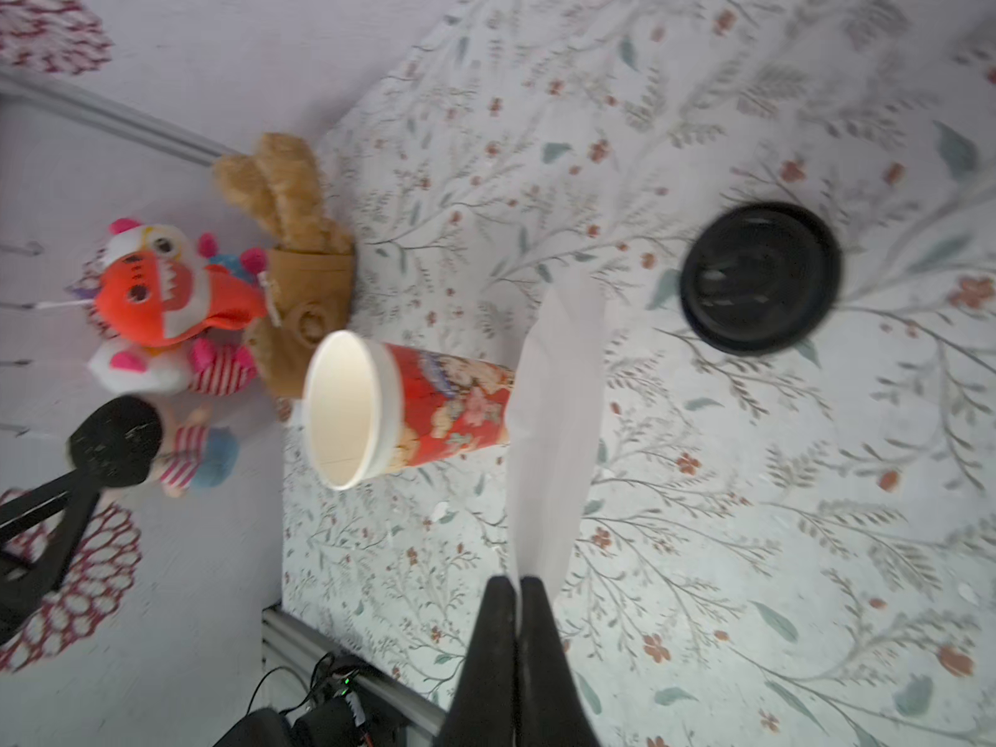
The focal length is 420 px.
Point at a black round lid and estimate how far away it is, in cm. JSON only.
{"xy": [762, 263], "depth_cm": 25.2}
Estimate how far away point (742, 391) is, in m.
0.270
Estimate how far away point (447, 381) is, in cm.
28.0
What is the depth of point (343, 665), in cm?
53.9
